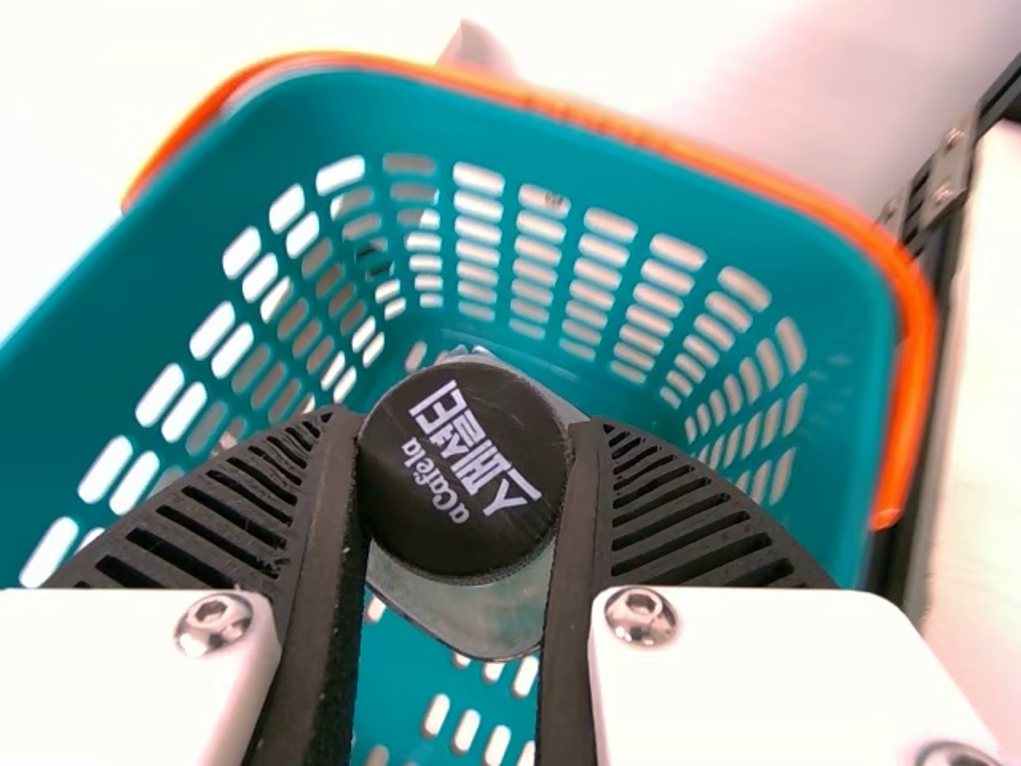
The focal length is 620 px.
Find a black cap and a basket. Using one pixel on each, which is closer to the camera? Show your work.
Black cap: pixel (463, 446), depth ≈ 11.0 cm
Basket: pixel (367, 216), depth ≈ 32.2 cm
Comparison: 11.0 < 32.2
Answer: black cap
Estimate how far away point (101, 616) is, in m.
0.065
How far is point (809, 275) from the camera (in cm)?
24.4
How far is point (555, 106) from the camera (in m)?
0.261
